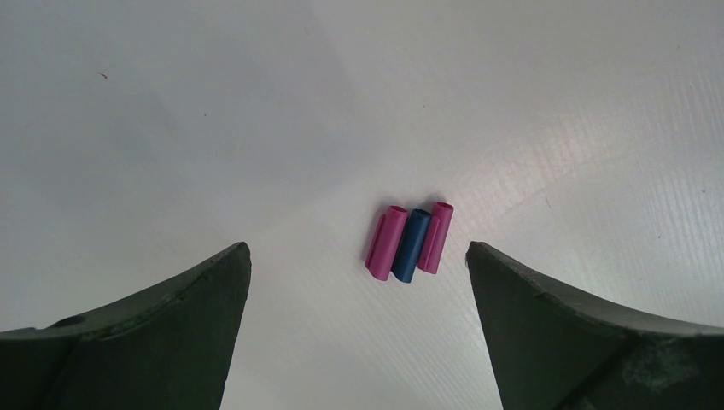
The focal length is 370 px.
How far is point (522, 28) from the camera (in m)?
0.181
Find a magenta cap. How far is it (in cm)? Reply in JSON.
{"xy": [390, 224], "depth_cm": 19.8}
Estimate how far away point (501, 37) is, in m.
0.181
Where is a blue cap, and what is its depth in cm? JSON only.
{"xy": [418, 222], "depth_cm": 19.9}
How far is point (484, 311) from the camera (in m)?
0.130
